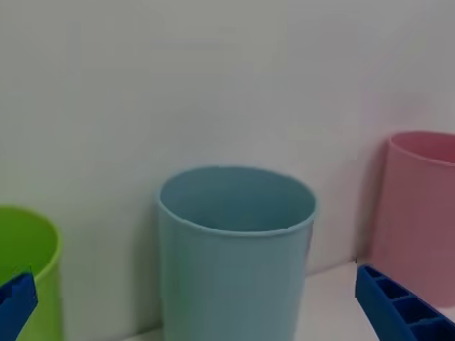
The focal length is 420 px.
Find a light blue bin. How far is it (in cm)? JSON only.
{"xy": [233, 261], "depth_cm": 37.5}
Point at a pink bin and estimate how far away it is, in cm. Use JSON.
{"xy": [416, 232], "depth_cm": 59.6}
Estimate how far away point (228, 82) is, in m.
0.50
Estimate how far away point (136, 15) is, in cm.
42.5
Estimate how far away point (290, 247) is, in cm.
38.6
